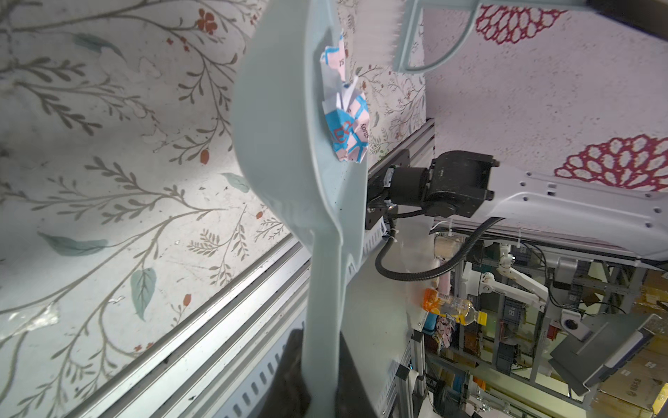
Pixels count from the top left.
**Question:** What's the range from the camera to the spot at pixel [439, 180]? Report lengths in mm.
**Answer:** 354

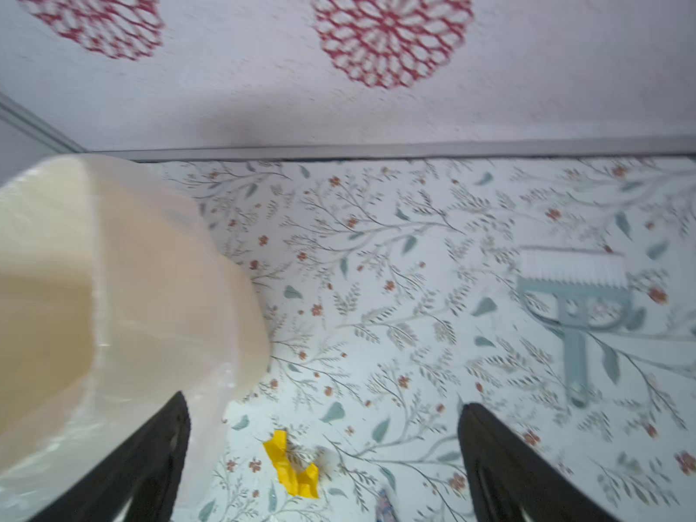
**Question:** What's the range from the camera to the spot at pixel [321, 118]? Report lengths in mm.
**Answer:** 468

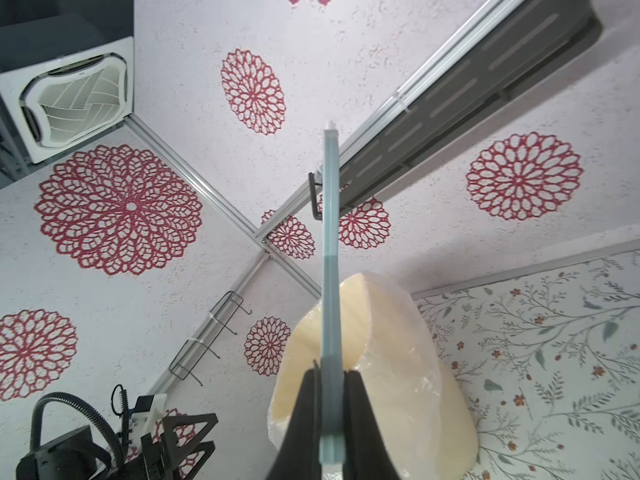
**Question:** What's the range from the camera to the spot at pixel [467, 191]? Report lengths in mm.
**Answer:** 521

